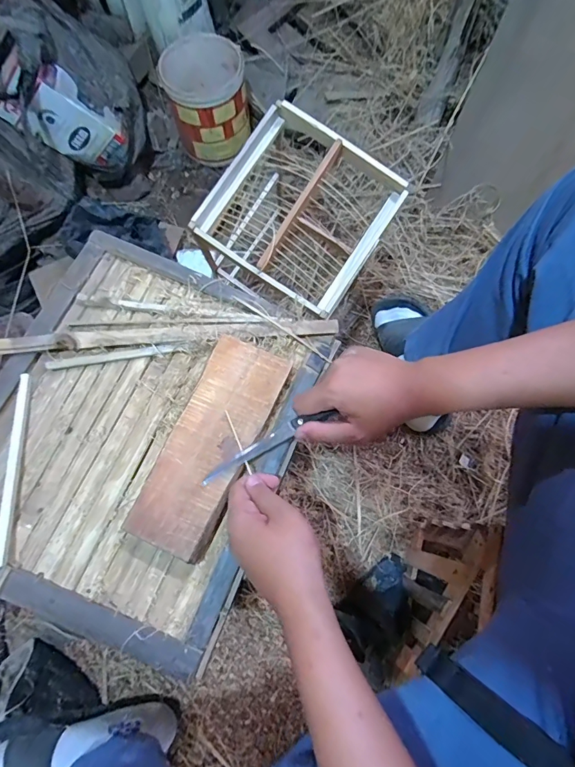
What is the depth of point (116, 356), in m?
0.466
